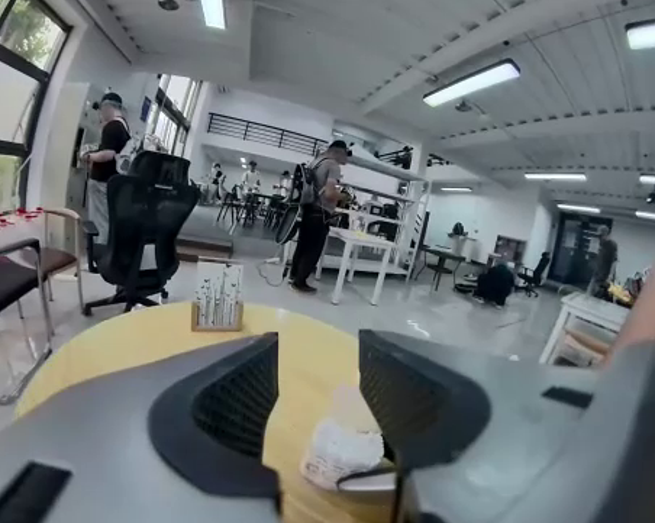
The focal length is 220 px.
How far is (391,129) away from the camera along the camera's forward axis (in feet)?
11.431

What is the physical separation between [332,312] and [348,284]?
932 millimetres

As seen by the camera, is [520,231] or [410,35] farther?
[520,231]

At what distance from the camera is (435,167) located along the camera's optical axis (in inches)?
196.75

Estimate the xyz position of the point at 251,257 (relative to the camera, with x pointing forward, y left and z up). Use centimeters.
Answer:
(332.3, 119.3, 5.1)

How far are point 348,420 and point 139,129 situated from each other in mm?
4909

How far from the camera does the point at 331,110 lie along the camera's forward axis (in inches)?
121.27

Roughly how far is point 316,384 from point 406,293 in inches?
126.06

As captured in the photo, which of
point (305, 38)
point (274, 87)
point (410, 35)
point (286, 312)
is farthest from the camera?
point (274, 87)

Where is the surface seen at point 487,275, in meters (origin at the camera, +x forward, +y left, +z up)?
(3.487, -2.857, -0.339)

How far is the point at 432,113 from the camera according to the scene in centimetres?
290.6

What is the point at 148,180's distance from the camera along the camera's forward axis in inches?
32.39

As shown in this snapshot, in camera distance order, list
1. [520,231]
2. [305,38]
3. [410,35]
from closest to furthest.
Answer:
[410,35], [305,38], [520,231]

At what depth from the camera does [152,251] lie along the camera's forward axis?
41.42 inches

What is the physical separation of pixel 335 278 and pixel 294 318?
2.708 m

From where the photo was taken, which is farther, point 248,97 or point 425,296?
point 248,97

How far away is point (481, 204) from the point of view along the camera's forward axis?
5.069 metres

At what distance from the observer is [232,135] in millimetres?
4090

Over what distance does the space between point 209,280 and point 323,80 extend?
11.617 ft

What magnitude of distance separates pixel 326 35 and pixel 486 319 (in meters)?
4.211

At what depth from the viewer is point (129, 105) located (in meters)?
2.210

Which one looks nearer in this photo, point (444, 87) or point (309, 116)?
point (444, 87)

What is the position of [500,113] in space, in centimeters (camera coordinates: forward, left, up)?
(227.5, -259.9, 204.9)
